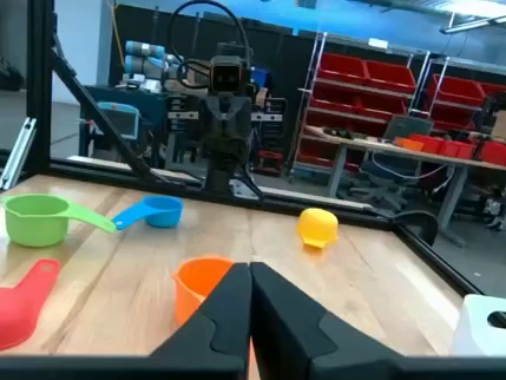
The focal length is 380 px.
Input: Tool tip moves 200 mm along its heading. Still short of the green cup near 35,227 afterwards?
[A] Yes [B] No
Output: [A]
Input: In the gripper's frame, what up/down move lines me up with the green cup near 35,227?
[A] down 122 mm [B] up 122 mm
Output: [A]
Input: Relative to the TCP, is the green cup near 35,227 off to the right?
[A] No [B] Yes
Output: [A]
